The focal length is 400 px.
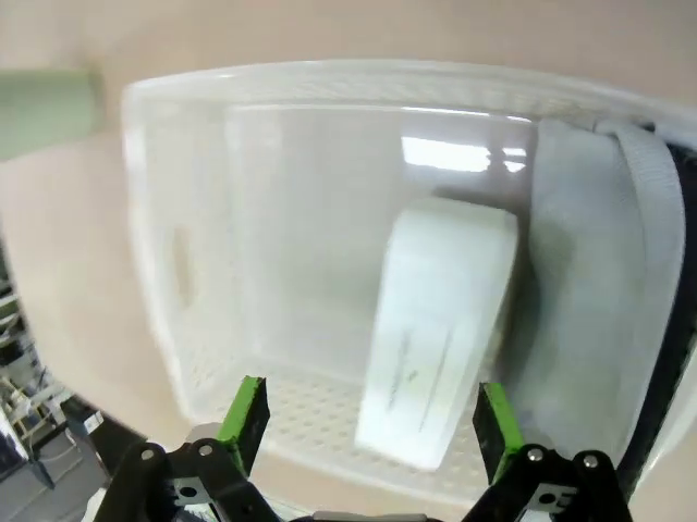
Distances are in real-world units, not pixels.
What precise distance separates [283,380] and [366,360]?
6.3 centimetres

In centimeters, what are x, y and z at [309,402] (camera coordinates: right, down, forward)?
(-2.1, 8.6, 25.3)

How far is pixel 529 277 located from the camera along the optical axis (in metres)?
0.185

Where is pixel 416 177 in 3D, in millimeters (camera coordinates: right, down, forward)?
(38, -49, 197)

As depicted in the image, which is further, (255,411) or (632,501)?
(632,501)

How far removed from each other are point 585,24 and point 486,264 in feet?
0.411

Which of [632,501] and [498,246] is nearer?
[498,246]

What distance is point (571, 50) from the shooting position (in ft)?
0.458

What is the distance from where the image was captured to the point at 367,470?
0.201 metres

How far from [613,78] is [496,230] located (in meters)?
0.097

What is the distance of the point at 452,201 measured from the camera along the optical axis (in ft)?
0.576

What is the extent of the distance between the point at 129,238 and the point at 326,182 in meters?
0.210

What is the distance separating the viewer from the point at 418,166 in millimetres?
194

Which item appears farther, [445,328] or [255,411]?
[445,328]

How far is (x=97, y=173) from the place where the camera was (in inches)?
12.18

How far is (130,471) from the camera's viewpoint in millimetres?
84

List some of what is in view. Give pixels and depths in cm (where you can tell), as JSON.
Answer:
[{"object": "box", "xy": [436, 348], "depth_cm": 17.2}, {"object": "pouch", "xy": [577, 272]}]

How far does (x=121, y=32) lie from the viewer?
0.237m
